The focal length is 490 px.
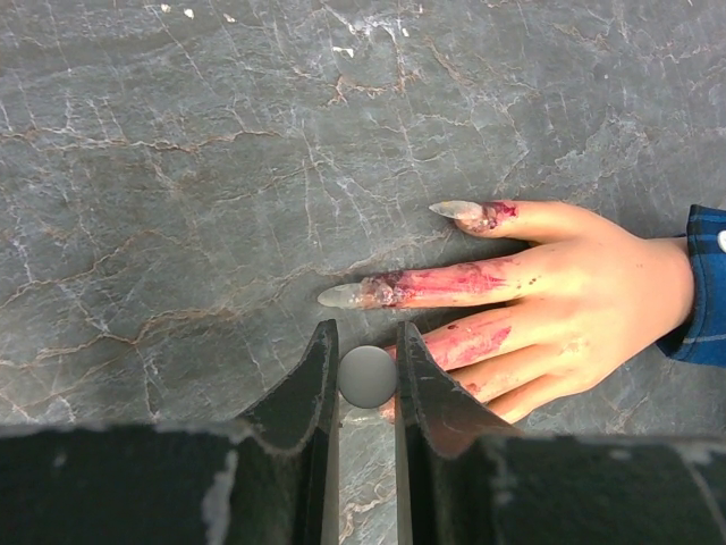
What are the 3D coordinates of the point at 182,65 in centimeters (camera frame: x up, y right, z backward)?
(6.7, -5.9, -16.0)

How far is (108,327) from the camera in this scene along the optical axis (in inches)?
5.72

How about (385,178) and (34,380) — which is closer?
(34,380)

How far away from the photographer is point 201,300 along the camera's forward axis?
159mm

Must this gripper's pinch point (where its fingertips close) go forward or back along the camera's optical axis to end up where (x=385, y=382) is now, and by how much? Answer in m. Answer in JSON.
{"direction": "back", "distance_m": 0.025}

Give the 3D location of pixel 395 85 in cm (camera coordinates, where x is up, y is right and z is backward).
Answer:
(7.8, 1.4, -20.4)

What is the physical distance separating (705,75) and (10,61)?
41.9cm

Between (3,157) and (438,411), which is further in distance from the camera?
(3,157)

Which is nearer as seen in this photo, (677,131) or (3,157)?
(3,157)

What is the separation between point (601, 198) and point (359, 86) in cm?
16.2

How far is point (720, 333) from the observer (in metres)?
0.241

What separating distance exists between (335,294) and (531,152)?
0.446 feet

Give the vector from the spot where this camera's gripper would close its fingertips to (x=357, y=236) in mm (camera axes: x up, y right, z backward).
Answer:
(33, -5, -41)

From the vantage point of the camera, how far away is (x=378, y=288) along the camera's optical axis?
176 millimetres

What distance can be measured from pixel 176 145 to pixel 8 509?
14.2 cm

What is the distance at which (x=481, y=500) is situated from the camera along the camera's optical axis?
0.039 m

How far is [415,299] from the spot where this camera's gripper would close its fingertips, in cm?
3.6

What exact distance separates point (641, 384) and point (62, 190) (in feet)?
0.994

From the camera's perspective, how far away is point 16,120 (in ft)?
0.449

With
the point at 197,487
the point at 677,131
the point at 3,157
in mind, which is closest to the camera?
the point at 197,487

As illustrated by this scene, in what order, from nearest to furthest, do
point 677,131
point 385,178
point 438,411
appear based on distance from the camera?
point 438,411
point 385,178
point 677,131

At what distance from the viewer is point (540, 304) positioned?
0.647 ft

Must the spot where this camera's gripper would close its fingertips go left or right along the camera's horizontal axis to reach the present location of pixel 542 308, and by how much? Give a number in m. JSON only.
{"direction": "right", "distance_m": 0.070}

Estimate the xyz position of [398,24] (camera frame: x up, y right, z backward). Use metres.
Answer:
(0.105, 0.015, -0.207)

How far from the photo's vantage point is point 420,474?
0.060 meters

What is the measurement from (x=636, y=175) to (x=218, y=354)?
26.8cm

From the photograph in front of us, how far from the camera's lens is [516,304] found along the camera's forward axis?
0.654ft
